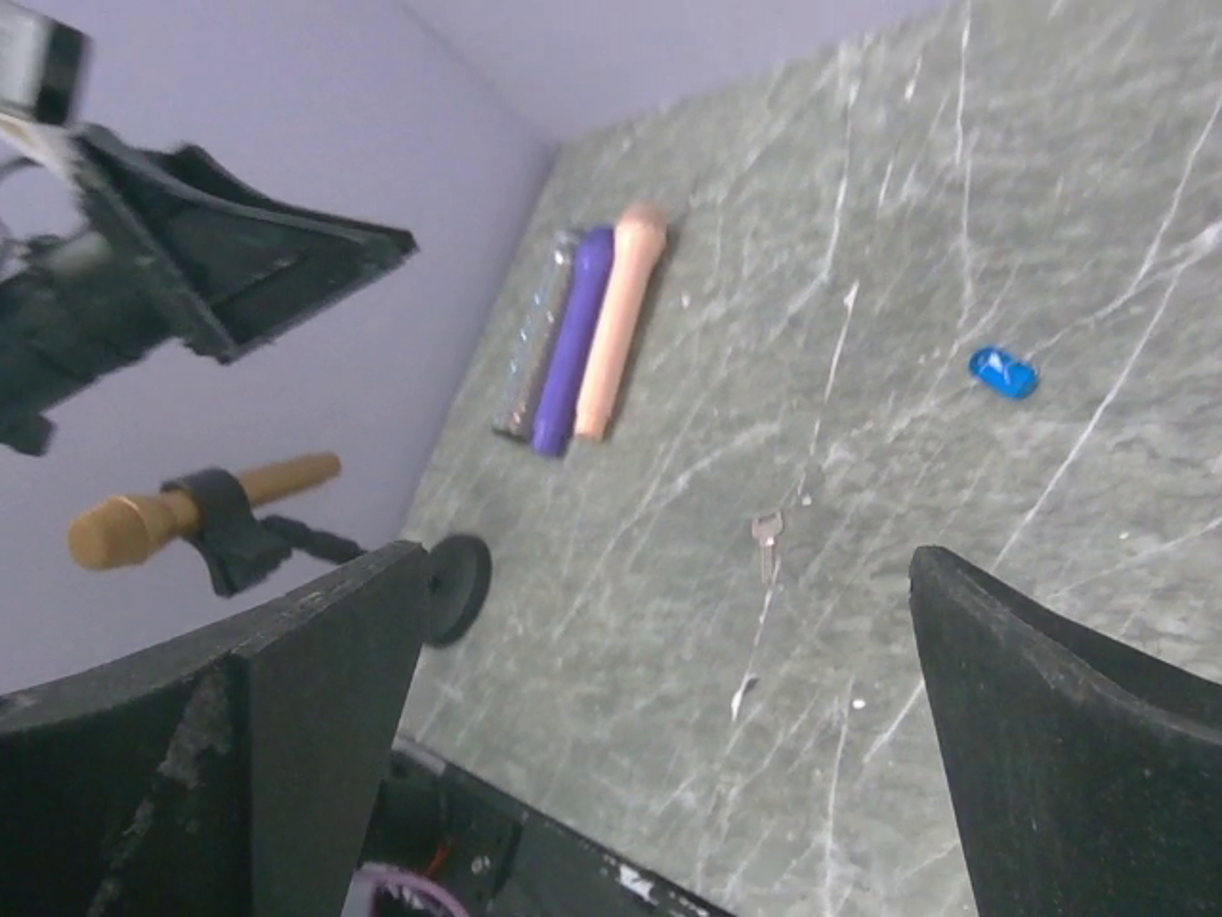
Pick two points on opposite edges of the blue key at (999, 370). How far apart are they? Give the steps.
Physical size ≈ 4.2 cm
Edge pixels: (974, 356), (1032, 389)
Size in the image = √((1032 − 974)² + (389 − 356)²) = 67 px
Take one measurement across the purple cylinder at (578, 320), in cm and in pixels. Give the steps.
Physical size ≈ 23.0 cm
Edge pixels: (546, 455), (601, 227)
Size in the image = √((601 − 546)² + (455 − 227)²) = 235 px
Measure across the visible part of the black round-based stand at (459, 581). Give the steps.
Physical size ≈ 9.9 cm
Edge pixels: (457, 640), (462, 535)
Size in the image = √((462 − 457)² + (640 − 535)²) = 105 px
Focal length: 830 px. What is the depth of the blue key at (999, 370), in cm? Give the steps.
Depth = focal length × physical size ÷ size in the image = 830 × 4.2 ÷ 67 = 52.0 cm
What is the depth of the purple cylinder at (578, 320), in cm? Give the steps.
Depth = focal length × physical size ÷ size in the image = 830 × 23.0 ÷ 235 = 81.2 cm
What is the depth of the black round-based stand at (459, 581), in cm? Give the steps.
Depth = focal length × physical size ÷ size in the image = 830 × 9.9 ÷ 105 = 78.3 cm
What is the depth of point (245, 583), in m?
0.620
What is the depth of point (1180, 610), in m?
0.396
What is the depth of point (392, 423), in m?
0.929
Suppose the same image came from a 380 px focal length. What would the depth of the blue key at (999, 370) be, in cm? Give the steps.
Depth = focal length × physical size ÷ size in the image = 380 × 4.2 ÷ 67 = 23.8 cm
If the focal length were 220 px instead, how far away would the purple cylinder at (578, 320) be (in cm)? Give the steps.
Depth = focal length × physical size ÷ size in the image = 220 × 23.0 ÷ 235 = 21.5 cm
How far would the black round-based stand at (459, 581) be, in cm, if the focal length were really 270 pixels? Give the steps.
Depth = focal length × physical size ÷ size in the image = 270 × 9.9 ÷ 105 = 25.5 cm
